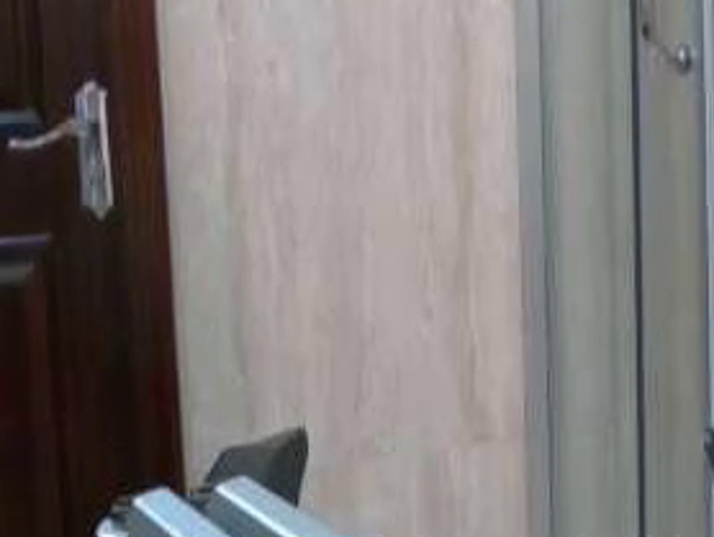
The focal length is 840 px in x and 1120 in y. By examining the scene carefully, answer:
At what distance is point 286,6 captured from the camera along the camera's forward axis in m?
1.194

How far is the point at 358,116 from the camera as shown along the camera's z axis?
1217mm

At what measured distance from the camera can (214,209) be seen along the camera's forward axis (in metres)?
1.220

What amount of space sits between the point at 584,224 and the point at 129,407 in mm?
732

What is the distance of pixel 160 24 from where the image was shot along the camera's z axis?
118.7 centimetres

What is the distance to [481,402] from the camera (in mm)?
1273

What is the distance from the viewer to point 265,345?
49.04 inches

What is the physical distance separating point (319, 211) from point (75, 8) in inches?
16.96

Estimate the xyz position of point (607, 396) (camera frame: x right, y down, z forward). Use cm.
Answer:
(39.6, 15.1, 127.5)

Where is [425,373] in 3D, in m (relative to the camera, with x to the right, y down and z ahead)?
(0.108, 0.117, 1.263)

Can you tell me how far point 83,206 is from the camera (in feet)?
4.286

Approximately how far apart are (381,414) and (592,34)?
1.763 feet

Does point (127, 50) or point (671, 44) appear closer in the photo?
point (671, 44)

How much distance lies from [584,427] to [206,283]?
23.36 inches

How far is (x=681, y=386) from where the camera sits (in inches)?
32.53

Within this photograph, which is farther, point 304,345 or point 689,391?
point 304,345

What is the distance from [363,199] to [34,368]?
0.537m

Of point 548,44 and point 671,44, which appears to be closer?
point 671,44

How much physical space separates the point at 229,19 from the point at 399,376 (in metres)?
0.463

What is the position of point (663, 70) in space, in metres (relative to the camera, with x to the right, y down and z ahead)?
(0.313, -0.151, 0.801)

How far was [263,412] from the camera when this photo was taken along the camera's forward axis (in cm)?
125.4
